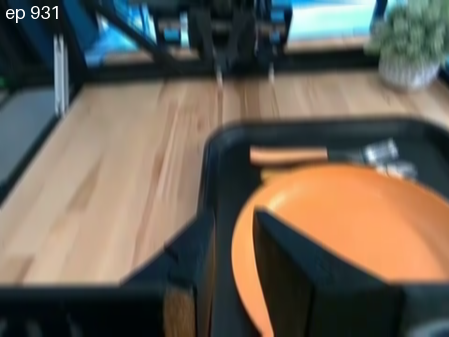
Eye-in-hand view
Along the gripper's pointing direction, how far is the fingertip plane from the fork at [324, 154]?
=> 0.322m.
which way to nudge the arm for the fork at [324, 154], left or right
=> Right.
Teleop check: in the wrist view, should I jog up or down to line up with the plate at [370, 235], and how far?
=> 0.138m down.
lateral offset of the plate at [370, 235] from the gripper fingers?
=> 0.177m to the right.
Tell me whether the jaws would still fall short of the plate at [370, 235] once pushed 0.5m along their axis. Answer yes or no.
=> No.
